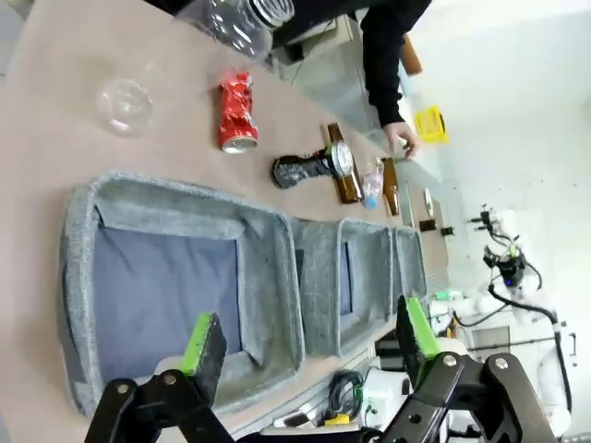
Q: the depth at the point at x=548, y=136, in feet? A rough figure will do. Return JSON.
A: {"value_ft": 9}
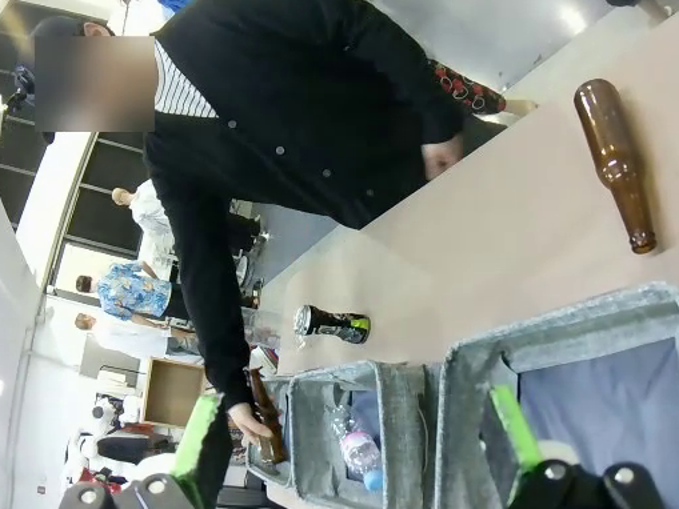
Q: the depth at the point at x=228, y=383, in feet? A rough figure will do. Return JSON.
A: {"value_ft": 3}
